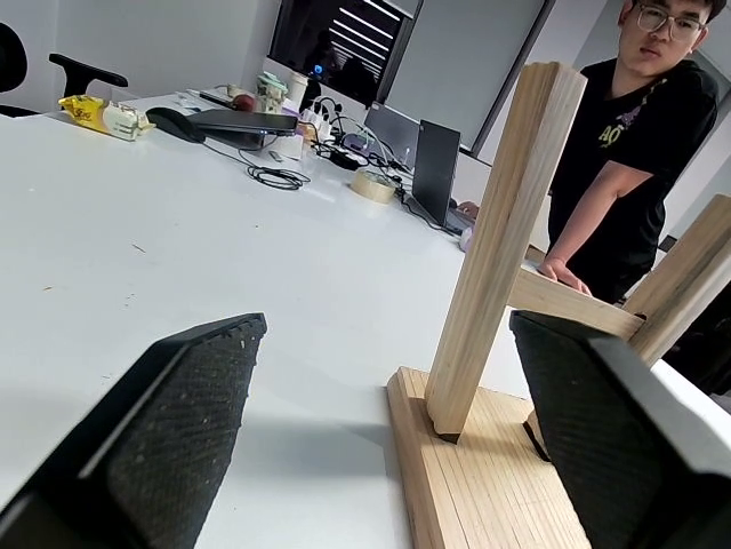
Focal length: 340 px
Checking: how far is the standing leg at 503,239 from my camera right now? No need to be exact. around 18 cm
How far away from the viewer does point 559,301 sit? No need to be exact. around 19 cm
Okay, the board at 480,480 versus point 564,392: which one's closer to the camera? point 564,392
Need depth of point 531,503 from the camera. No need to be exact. around 21 cm
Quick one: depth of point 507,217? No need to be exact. around 18 cm
